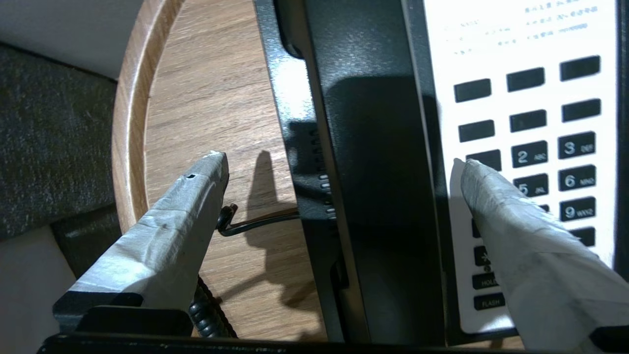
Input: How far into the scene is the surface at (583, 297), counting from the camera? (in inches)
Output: 2.7
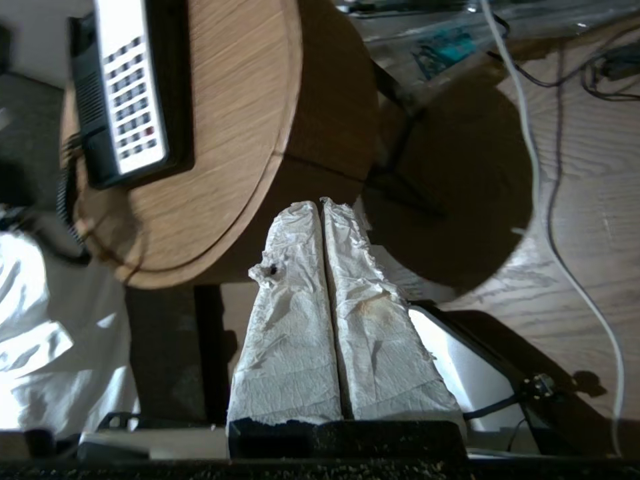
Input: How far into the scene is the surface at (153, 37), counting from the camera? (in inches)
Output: 15.3
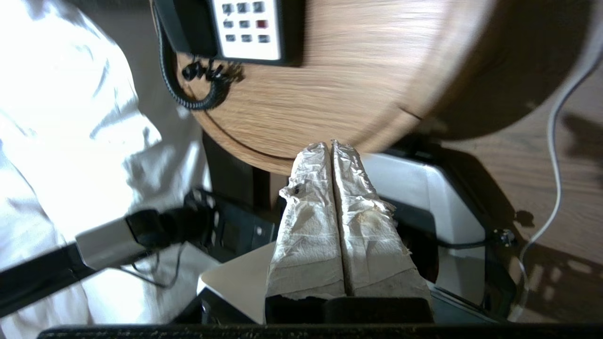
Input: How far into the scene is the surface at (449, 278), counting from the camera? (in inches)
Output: 24.6
